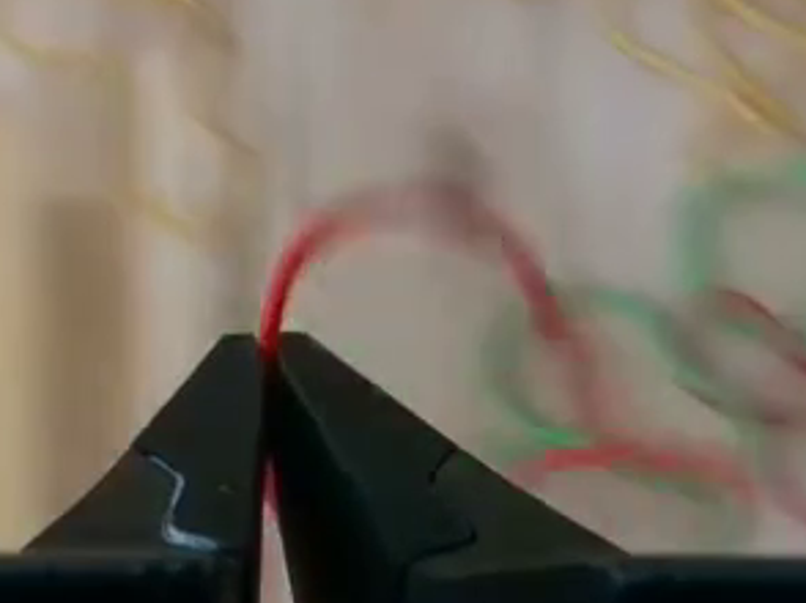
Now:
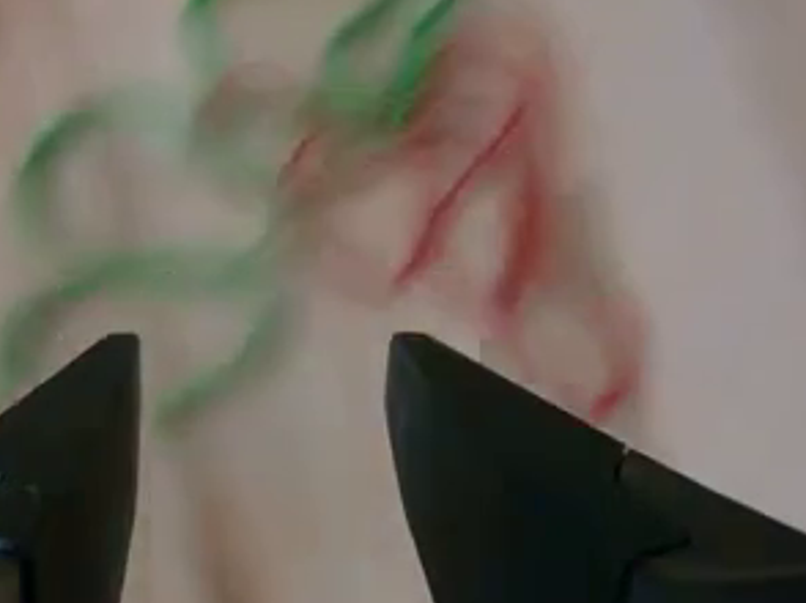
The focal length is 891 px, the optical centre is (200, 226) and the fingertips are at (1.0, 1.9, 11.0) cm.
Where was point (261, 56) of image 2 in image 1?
[761, 272]
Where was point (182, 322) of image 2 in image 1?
[630, 512]
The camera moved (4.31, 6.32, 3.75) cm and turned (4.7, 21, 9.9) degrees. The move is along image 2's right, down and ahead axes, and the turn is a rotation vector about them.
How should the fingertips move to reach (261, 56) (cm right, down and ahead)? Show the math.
In image 1: (761, 272)
Lens distortion: small
With the camera's turn undone = (761, 272) rotated by (-4.7, -21, -9.9) degrees = (384, 276)
Parallax in y = 276 - 56 = 220 px
Pixels from centre = 276 - 226 = 50 px
Depth = (focal length * move down - pixels from centre * move ahead) / parallax = (891 * 6.32 - 50 * 3.75) / 220 = (5631.12 - 187.5) / 220 = 5443.62 / 220 = 24.7 cm
Right of the camera = (x - centre x) * depth / focal length = (261 - 200) * 24.7 / 891 = 1.7 cm
Down from the camera = (y - centre y) * depth / focal length = (56 - 226) * 24.7 / 891 = -4.7 cm
Offset = (right, down, depth) - fingertips = (1.7, -4.7, 24.7) - (1.0, 1.9, 11.0) = (0.7, -6.6, 13.7) cm
Between the fingers? no
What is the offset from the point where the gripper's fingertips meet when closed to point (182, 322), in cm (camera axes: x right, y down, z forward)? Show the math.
In image 1: (630, 512)
Lens distortion: small
With the camera's turn undone = (630, 512) rotated by (-4.7, -21, -9.9) degrees = (325, 514)
Parallax in y = 514 - 322 = 192 px
Pixels from centre = 514 - 226 = 288 px
Depth = (focal length * move down - pixels from centre * move ahead) / parallax = (891 * 6.32 - 288 * 3.75) / 192 = (5631.12 - 1080) / 192 = 4551.12 / 192 = 23.7 cm
Right of the camera = (x - centre x) * depth / focal length = (182 - 200) * 23.7 / 891 = -0.5 cm
Down from the camera = (y - centre y) * depth / focal length = (322 - 226) * 23.7 / 891 = 2.6 cm
Offset = (right, down, depth) - fingertips = (-0.5, 2.6, 23.7) - (1.0, 1.9, 11.0) = (-1.5, 0.7, 12.7) cm
Between the fingers? no
